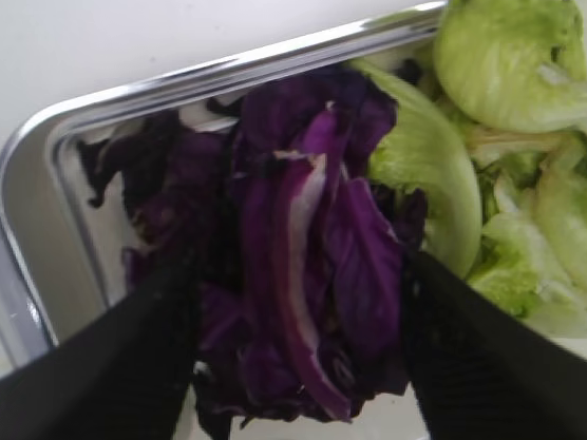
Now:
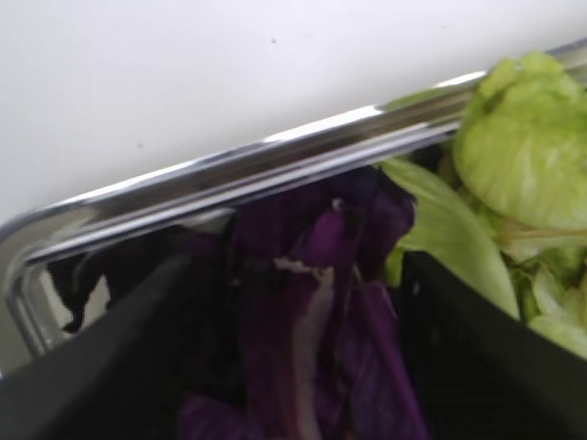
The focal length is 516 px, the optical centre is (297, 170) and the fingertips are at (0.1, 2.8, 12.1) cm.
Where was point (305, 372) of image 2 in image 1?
[297, 245]
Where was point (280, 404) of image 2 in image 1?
[274, 280]
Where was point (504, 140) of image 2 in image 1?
[476, 38]
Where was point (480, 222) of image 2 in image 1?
[452, 127]
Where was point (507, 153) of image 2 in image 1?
[478, 51]
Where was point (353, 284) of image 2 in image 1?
[341, 177]
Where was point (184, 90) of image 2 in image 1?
[192, 7]
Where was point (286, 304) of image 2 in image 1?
[284, 187]
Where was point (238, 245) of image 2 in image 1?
[241, 142]
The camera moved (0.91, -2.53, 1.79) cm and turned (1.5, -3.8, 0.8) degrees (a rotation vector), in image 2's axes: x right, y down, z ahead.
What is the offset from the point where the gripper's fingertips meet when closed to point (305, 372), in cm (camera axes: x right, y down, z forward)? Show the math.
Same point in image 1: (297, 245)
Lens distortion: small
With the camera's turn undone = (297, 245) rotated by (-1.5, 3.8, -0.8) degrees = (332, 259)
Shift in y = 259 - 372 = -113 px
Pixels from centre = 259 - 170 = 89 px
Depth = (focal length * move down - pixels from centre * move ahead) / shift = (516 * (-2.53) - 89 * 1.79) / (-113) = (-1305.48 - 159.31) / (-113) = -1464.79 / (-113) = 13.0 cm
Right of the camera = (x - centre x) * depth / focal length = (305 - 297) * 13.0 / 516 = 0.2 cm
Down from the camera = (y - centre y) * depth / focal length = (372 - 170) * 13.0 / 516 = 5.1 cm
From the fingertips = (right, down, depth) - fingertips = (0.2, 5.1, 13.0) - (0.1, 2.8, 12.1) = (0.1, 2.3, 0.9) cm
Is that point where the fingertips would close? no
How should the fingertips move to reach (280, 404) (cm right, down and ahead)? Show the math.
Same point in image 1: (274, 280)
Lens distortion: small
With the camera's turn undone = (274, 280) rotated by (-1.5, 3.8, -0.8) degrees = (310, 294)
Shift in y = 294 - 404 = -110 px
Pixels from centre = 294 - 170 = 124 px
Depth = (focal length * move down - pixels from centre * move ahead) / shift = (516 * (-2.53) - 124 * 1.79) / (-110) = (-1305.48 - 221.96) / (-110) = -1527.44 / (-110) = 13.9 cm
Right of the camera = (x - centre x) * depth / focal length = (280 - 297) * 13.9 / 516 = -0.5 cm
Down from the camera = (y - centre y) * depth / focal length = (404 - 170) * 13.9 / 516 = 6.3 cm
From the fingertips = (right, down, depth) - fingertips = (-0.5, 6.3, 13.9) - (0.1, 2.8, 12.1) = (-0.6, 3.5, 1.8) cm
Is that point where the fingertips would close? no
